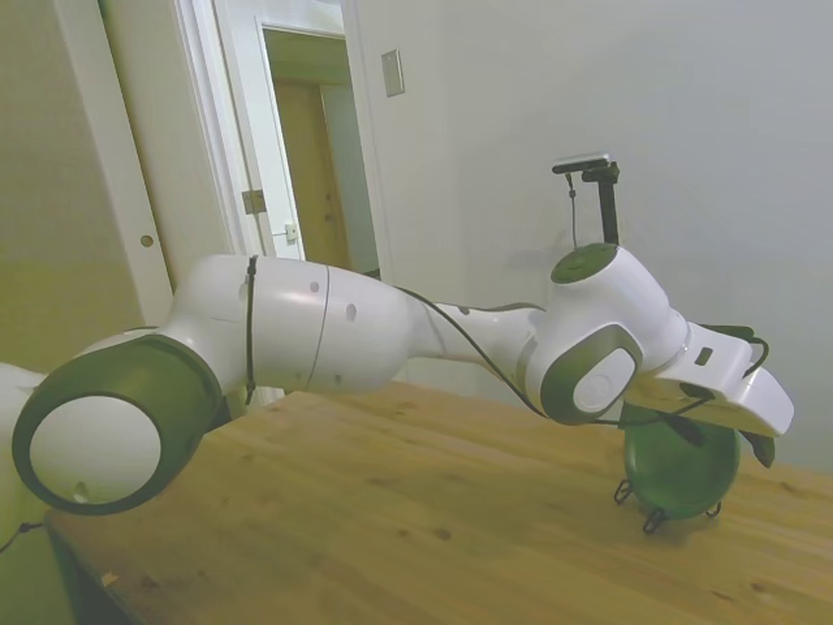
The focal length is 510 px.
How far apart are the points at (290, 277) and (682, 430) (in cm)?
52.4
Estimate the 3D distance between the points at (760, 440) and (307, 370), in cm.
47.9
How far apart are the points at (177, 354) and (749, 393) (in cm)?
49.6
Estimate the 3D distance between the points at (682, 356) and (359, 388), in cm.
32.1
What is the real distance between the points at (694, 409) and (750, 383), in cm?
8.4
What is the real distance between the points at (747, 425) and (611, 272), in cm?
21.9
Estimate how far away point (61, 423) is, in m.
0.298
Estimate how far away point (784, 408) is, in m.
0.487
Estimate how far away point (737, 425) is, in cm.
52.5
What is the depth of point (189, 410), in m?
0.336
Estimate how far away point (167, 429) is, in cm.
32.2
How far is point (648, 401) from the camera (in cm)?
61.6
